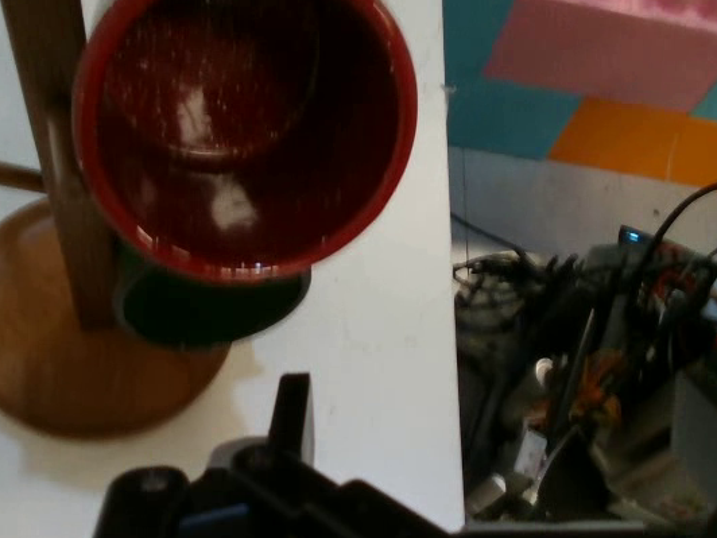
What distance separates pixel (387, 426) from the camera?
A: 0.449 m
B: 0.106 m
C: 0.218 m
A
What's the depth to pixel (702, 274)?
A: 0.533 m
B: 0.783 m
B
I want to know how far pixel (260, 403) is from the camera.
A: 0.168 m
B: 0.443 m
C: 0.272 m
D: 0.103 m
B
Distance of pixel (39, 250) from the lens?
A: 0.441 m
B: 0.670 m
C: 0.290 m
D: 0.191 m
A
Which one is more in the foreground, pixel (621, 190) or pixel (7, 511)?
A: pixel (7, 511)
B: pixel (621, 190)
A
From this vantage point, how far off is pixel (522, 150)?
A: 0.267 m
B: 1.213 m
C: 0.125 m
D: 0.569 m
B
